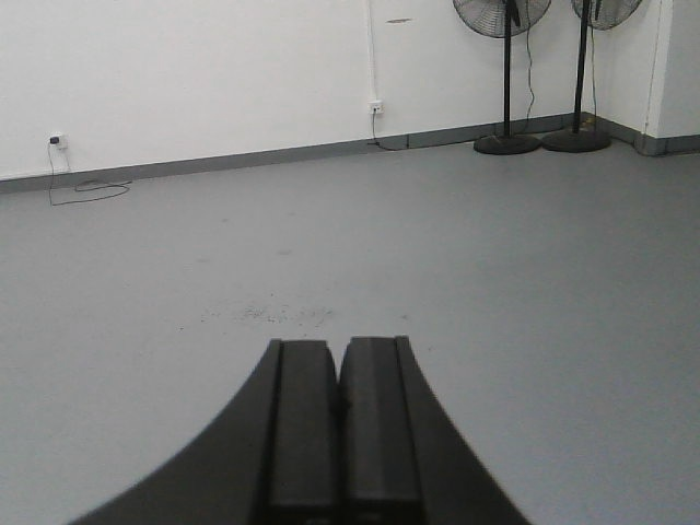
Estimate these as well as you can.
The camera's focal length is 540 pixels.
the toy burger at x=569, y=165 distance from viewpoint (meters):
Not in frame.
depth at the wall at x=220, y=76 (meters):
3.29
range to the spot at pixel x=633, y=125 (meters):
3.01
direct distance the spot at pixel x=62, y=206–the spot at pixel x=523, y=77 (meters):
2.86
